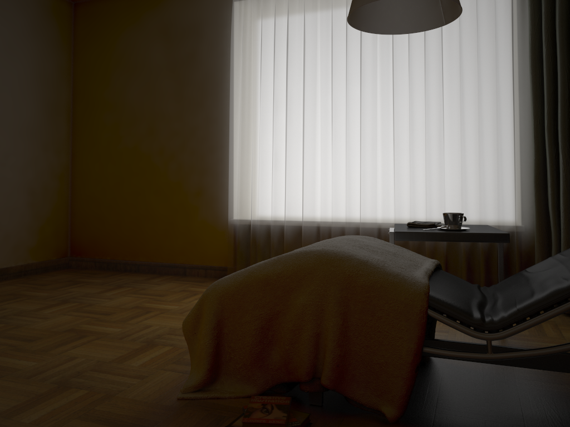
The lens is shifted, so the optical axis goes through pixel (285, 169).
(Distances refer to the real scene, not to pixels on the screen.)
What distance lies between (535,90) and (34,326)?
3.14 m

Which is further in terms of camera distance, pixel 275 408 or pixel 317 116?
pixel 317 116

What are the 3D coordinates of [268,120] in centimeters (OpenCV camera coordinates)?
(-13, -37, 376)

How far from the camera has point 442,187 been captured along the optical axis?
10.7ft

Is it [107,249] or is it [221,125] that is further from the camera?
[107,249]

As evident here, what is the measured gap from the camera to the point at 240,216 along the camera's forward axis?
12.4 ft

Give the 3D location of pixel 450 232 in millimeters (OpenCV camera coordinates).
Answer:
(750, 286, 2235)

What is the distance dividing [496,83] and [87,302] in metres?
2.96

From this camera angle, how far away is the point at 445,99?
3.31 m

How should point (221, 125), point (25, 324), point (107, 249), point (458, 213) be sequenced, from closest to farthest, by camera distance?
point (458, 213) < point (25, 324) < point (221, 125) < point (107, 249)

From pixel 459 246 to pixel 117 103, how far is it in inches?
121

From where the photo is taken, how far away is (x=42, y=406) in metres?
1.62

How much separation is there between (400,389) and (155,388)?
0.87 meters

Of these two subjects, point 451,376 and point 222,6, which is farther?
point 222,6

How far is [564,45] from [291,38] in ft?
5.93

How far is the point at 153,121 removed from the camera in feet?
13.9

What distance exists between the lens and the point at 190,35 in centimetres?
413

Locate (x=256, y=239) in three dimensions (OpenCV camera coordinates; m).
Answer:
(-0.22, 0.53, 3.73)

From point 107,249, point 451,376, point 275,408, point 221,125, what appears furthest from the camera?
point 107,249

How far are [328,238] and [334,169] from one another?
502 millimetres

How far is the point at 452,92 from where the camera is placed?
329 centimetres

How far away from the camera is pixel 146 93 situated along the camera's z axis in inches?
168

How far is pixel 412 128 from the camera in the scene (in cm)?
334
